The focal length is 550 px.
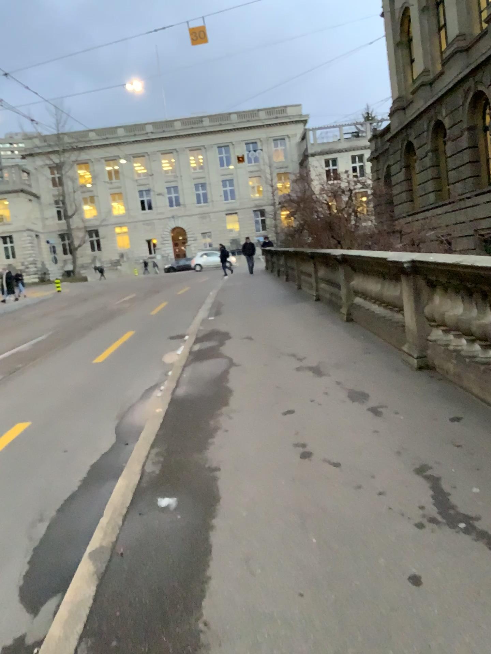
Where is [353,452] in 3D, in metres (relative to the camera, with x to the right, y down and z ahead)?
(0.70, 0.85, 3.51)

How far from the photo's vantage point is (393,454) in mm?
3377

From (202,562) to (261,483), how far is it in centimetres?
79

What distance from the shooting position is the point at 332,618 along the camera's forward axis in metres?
2.09

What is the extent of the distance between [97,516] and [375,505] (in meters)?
1.68

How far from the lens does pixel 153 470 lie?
3727 mm

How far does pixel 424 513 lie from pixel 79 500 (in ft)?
7.22

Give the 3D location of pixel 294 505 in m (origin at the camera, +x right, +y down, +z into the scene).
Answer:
(0.27, 1.01, 2.96)

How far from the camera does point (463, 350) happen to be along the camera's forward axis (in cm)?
444

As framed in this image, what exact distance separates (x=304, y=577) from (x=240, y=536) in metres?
0.48

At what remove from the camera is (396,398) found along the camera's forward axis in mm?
4402

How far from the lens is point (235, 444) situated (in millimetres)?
3963

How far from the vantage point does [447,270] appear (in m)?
4.65

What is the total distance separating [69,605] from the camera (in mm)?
2414

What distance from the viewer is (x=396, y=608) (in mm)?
2088

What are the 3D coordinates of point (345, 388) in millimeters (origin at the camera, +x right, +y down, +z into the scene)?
(897, 610, 4867)
